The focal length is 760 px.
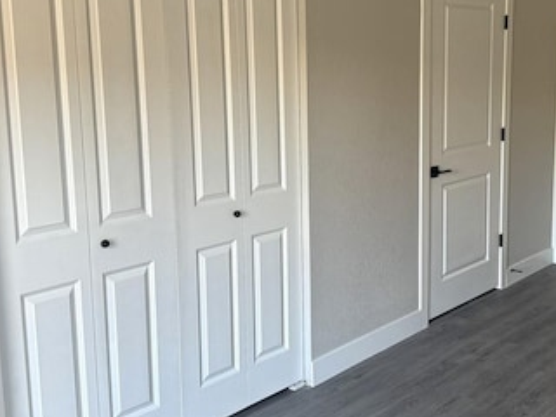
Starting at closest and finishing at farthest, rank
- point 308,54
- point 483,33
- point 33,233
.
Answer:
point 33,233, point 308,54, point 483,33

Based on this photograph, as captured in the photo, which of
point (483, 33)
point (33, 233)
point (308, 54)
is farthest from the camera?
point (483, 33)

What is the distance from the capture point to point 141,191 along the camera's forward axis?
2948 millimetres

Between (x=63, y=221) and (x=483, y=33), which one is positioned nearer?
(x=63, y=221)

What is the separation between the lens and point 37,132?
263cm

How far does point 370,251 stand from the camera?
399 centimetres

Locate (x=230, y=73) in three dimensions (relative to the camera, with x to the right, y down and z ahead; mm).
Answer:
(-192, -557, 3172)

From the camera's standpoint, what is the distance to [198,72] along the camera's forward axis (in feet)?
10.1

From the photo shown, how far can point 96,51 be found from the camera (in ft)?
8.98

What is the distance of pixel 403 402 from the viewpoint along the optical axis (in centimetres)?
355

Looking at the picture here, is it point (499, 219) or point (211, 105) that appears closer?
point (211, 105)

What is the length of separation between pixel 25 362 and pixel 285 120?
146 centimetres

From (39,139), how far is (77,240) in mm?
380

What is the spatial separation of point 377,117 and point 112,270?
1643 mm

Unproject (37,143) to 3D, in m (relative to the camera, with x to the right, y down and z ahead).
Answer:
(-0.79, -0.22, 2.63)

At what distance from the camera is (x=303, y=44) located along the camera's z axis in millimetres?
3432

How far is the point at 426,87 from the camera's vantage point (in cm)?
415

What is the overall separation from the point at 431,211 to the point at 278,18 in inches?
63.7

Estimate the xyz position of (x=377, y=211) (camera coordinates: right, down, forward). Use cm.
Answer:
(53, 1, 400)

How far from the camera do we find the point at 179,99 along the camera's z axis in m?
3.02

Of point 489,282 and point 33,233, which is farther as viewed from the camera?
point 489,282

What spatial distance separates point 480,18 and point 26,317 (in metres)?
3.13

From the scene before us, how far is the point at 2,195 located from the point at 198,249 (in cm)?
86
